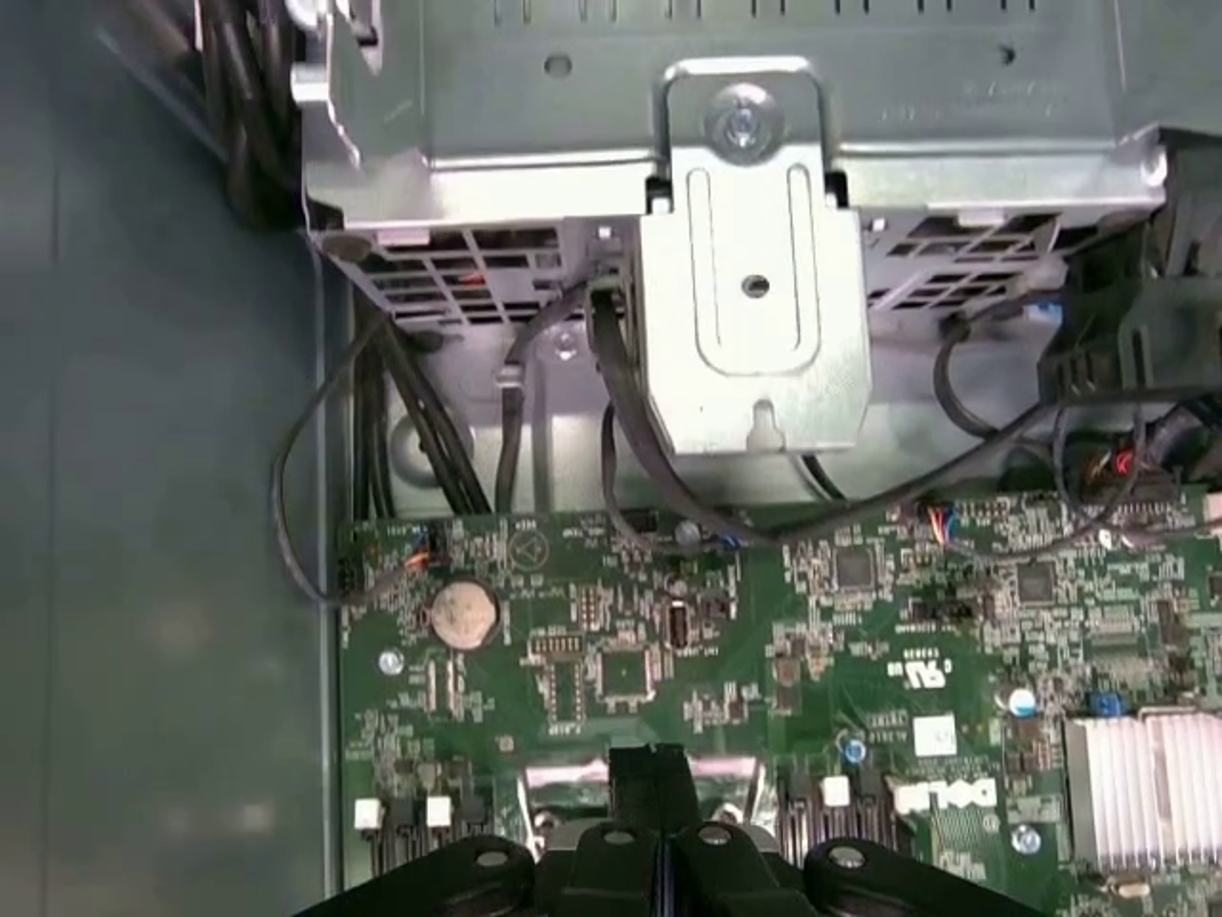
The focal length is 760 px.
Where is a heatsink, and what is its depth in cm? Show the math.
Location: (1146, 774)
Edges: (1142, 716), (1153, 865)
Size in the image = √((1153 - 1142)² + (865 - 716)²) = 149 px
True size ≈ 4.3 cm
Depth = focal length · true size / size in the image = 760 · 4.3 / 149 = 21.9 cm
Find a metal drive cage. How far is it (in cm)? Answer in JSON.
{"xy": [755, 287], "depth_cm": 16.4}
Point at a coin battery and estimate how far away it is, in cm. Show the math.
Location: (463, 612)
Edges: (463, 581), (463, 650)
Size in the image = 650 - 581 = 69 px
True size ≈ 2.1 cm
Depth = focal length · true size / size in the image = 760 · 2.1 / 69 = 23.1 cm
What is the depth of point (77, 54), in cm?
13.1
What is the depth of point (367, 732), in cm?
23.3
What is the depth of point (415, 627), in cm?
23.6
